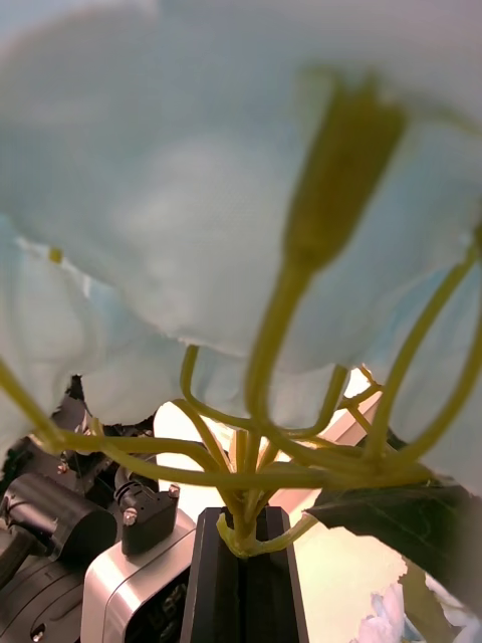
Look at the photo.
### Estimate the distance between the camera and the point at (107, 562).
14.7 centimeters

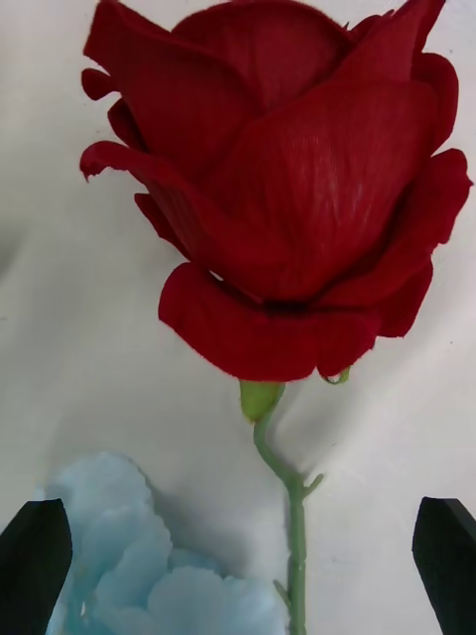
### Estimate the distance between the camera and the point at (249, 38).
6.3 centimeters

